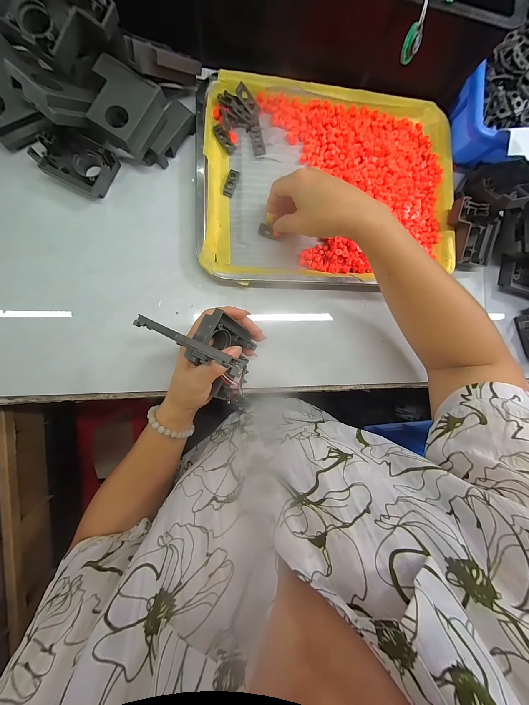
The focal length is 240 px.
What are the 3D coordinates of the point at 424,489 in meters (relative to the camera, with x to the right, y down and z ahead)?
(0.133, 0.114, 0.197)

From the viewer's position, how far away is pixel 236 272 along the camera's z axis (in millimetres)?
293

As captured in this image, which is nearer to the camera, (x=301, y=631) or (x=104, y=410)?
(x=301, y=631)

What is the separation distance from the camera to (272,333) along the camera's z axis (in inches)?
12.58

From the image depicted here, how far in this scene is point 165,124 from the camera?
282 mm

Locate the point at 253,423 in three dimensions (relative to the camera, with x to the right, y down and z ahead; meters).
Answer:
(-0.014, 0.089, 0.298)

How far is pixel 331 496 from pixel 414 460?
0.082m

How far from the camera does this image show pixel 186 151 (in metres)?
0.307

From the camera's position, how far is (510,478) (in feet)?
0.557

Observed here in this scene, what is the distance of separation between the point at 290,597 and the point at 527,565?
143 millimetres

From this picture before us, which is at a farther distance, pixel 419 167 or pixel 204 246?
pixel 419 167

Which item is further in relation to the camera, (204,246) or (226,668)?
(204,246)

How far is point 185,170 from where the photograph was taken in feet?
1.004

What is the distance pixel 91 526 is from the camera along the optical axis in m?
0.276

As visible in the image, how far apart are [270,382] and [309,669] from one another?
23.4 centimetres

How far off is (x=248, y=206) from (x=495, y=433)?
35.7cm

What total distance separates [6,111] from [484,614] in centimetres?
58.9

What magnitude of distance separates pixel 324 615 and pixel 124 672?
118 mm

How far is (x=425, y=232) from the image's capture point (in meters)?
0.339

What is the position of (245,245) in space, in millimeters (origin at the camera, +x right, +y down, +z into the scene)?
(-24, -141, 312)

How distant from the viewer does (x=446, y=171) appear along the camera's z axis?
0.336 meters

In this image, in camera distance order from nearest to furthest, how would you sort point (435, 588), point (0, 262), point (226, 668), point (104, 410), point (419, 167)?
point (226, 668), point (435, 588), point (0, 262), point (419, 167), point (104, 410)

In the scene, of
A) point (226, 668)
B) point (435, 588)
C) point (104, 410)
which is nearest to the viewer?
point (226, 668)
